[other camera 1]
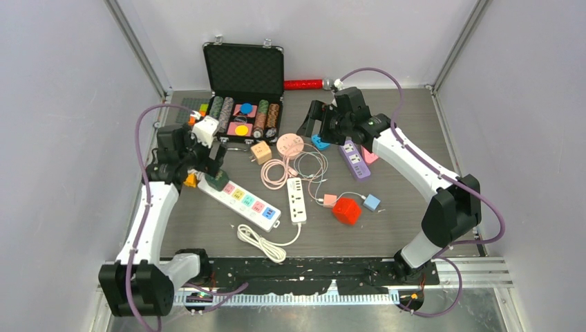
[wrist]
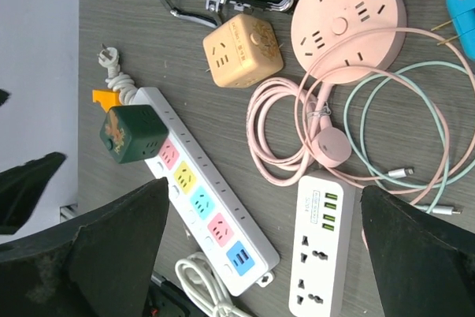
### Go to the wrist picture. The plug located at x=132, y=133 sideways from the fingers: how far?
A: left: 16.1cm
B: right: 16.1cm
A

